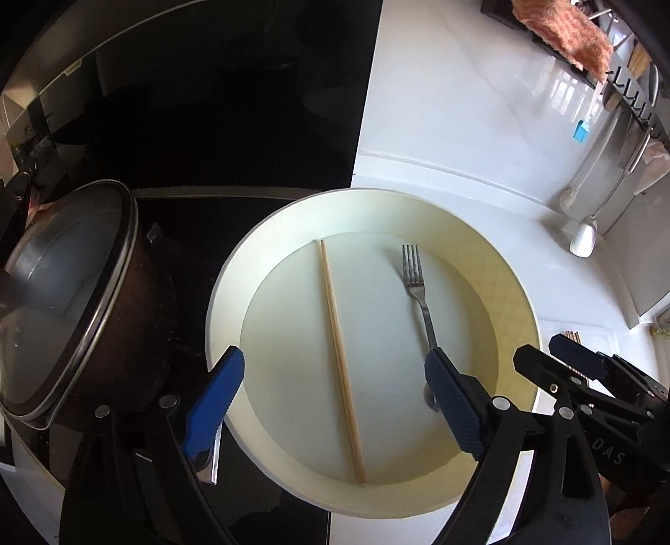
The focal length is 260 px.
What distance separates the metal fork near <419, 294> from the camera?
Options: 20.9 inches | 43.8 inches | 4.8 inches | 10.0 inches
10.0 inches
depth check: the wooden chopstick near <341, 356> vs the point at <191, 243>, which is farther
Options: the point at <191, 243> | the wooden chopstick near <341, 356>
the point at <191, 243>
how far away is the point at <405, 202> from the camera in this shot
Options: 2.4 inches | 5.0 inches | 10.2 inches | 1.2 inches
10.2 inches
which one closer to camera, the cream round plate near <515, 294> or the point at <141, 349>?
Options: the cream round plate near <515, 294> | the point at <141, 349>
the point at <141, 349>
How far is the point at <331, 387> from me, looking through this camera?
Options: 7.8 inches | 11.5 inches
7.8 inches
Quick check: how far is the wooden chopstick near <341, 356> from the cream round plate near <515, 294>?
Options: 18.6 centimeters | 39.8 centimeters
18.6 centimeters
